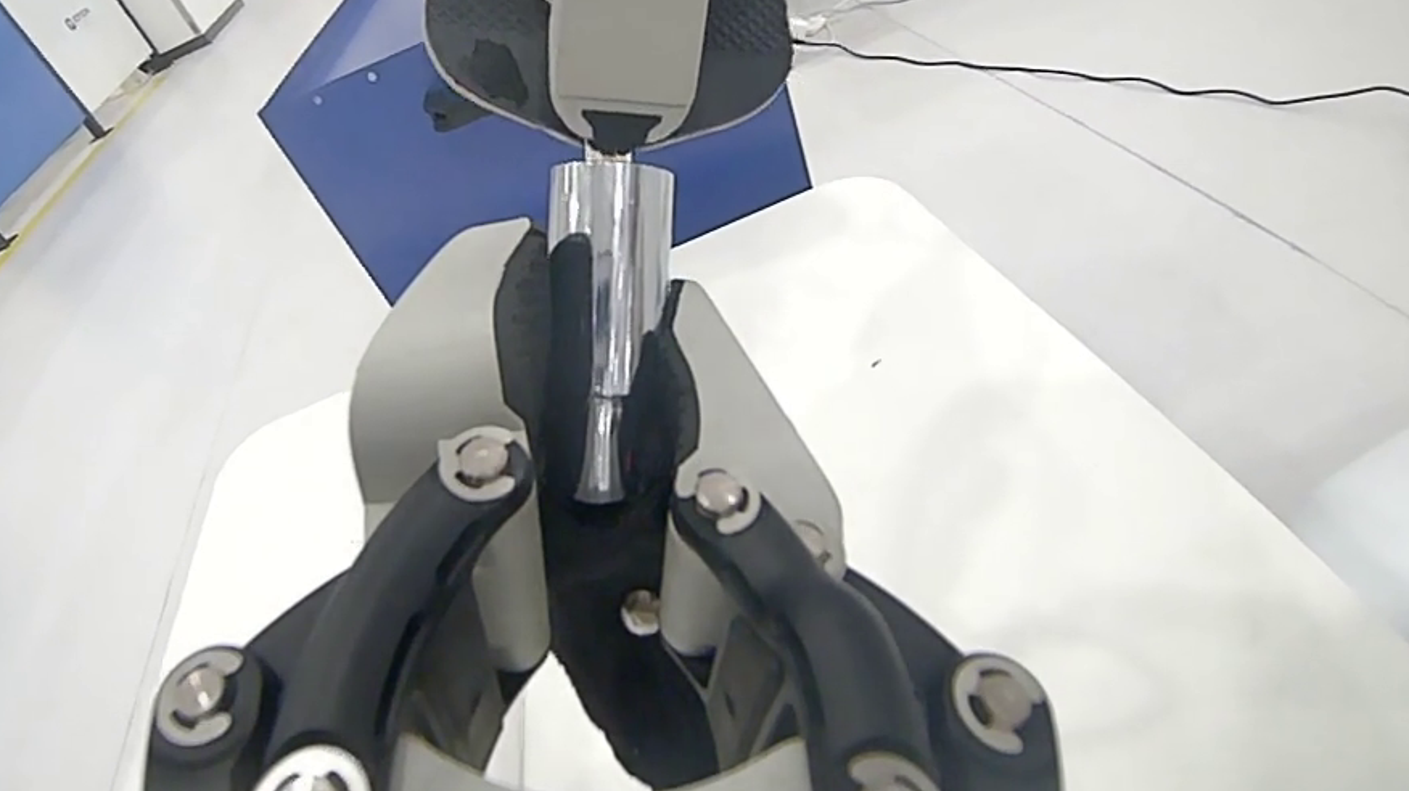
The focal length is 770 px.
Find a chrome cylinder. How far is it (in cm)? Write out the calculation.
Position in the image: (605, 200)
Edges: (599, 502), (612, 158)
Size in the image = sqrt((612 - 599)**2 + (502 - 158)**2) = 344 px
Physical size ~ 5.0 cm
Depth = focal length * physical size / size in the image = 770 * 5.0 / 344 = 11.2 cm
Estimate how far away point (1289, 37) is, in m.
1.509
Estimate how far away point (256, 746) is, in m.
0.068
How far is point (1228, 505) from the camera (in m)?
0.329
